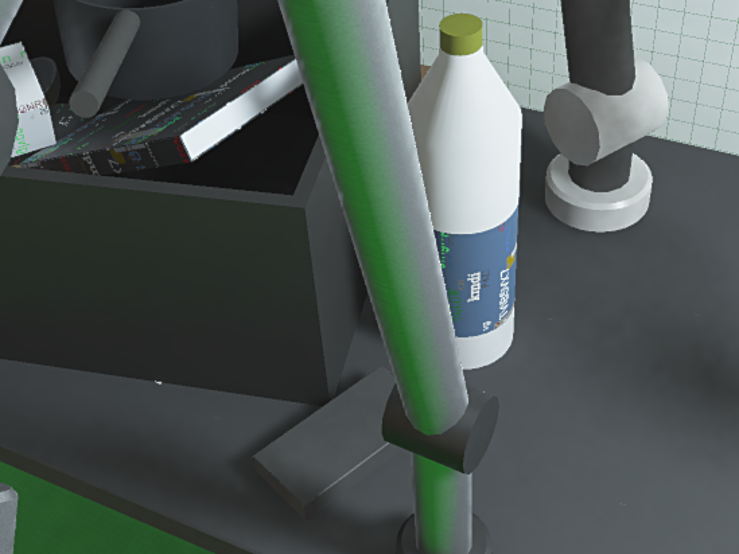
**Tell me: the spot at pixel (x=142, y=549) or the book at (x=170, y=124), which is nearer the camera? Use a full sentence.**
Of the spot at pixel (x=142, y=549) and the book at (x=170, y=124), the shallower in depth is the book at (x=170, y=124).

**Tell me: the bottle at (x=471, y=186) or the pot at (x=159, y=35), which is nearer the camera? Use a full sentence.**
Of the bottle at (x=471, y=186) and the pot at (x=159, y=35), the shallower in depth is the bottle.

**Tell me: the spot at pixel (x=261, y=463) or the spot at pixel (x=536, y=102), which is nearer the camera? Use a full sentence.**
Of the spot at pixel (x=261, y=463) and the spot at pixel (x=536, y=102), the shallower in depth is the spot at pixel (x=261, y=463).

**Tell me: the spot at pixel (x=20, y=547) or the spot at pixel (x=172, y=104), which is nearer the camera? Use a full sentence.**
Of the spot at pixel (x=20, y=547) and the spot at pixel (x=172, y=104), the shallower in depth is the spot at pixel (x=172, y=104).

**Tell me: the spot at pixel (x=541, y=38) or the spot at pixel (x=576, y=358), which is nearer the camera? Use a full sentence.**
Of the spot at pixel (x=541, y=38) and the spot at pixel (x=576, y=358), the shallower in depth is the spot at pixel (x=576, y=358).

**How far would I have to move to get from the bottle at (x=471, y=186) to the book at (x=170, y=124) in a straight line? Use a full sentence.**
distance from the bottle at (x=471, y=186) to the book at (x=170, y=124) is roughly 0.280 meters

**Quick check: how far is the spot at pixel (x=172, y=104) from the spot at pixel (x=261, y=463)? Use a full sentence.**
Going straight from the spot at pixel (x=172, y=104) to the spot at pixel (x=261, y=463) covers 0.350 meters.

